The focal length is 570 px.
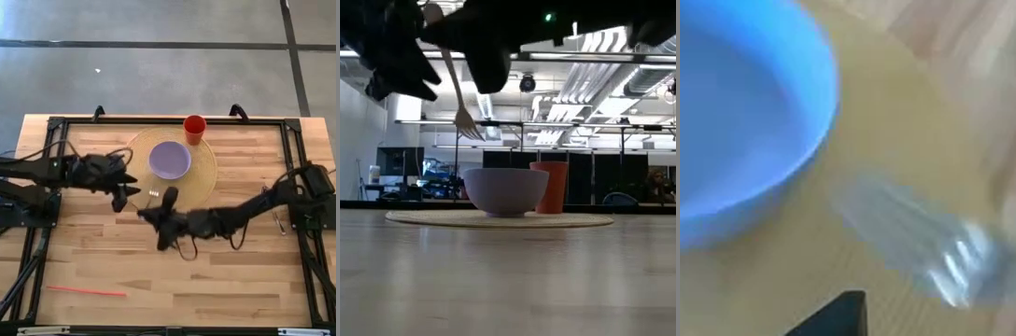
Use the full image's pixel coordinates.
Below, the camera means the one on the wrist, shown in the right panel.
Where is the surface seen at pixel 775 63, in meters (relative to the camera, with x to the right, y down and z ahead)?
(-0.037, -0.054, 0.312)

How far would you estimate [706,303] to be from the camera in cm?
27.9

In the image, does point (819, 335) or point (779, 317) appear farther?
point (779, 317)

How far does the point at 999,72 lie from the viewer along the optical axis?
41.6cm

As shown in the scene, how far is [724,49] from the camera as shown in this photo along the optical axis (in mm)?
322

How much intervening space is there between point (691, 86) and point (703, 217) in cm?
12.1

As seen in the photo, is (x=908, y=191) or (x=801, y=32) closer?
(x=801, y=32)

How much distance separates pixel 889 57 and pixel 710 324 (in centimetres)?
22.0

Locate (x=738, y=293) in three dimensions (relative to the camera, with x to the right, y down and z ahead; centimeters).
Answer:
(-5.4, 6.2, 28.5)

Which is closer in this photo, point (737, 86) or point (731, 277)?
point (731, 277)

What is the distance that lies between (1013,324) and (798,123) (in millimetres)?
159

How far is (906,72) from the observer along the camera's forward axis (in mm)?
396

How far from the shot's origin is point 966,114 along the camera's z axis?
1.263 feet

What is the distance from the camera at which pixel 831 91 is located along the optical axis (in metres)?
0.270

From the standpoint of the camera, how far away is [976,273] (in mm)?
312

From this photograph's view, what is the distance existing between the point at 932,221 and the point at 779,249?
0.090 meters

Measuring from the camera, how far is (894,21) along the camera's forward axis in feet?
1.400
